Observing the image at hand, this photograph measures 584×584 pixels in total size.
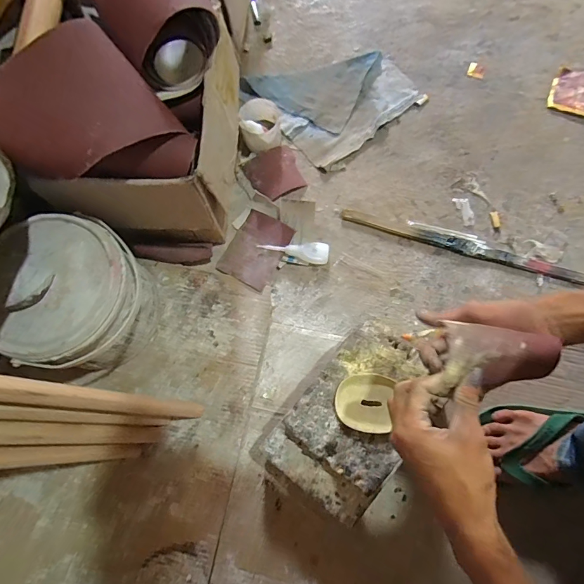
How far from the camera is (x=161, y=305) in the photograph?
551 mm

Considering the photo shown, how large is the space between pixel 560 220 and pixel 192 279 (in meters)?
0.592

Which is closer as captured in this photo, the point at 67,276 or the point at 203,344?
the point at 67,276

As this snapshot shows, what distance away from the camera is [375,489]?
393 mm

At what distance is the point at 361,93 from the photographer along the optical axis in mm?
659

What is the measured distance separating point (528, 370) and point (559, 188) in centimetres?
42.3

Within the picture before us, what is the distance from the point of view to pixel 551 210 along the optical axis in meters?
0.582

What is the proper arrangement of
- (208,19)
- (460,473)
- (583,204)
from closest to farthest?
1. (460,473)
2. (208,19)
3. (583,204)

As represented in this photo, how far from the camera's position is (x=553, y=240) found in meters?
0.564

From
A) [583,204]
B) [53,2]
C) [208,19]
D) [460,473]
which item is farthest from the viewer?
[583,204]

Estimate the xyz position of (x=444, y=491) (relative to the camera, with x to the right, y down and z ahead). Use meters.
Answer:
(0.117, 0.153, 0.259)

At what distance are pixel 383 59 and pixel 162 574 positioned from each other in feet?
2.898

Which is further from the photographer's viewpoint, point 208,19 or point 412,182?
point 412,182

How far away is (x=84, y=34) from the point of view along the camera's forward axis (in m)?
0.374

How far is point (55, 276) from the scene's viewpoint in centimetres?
42.4

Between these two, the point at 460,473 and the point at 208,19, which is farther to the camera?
the point at 208,19

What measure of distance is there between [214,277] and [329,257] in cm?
18.2

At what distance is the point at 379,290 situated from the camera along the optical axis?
1.818 ft

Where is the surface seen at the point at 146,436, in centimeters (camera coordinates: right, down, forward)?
(-19.4, 19.4, 47.0)

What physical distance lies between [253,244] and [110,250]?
0.687 ft

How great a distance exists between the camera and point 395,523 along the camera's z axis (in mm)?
455

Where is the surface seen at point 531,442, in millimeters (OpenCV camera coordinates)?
(306, 192, 435)

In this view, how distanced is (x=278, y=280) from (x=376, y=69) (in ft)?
1.408
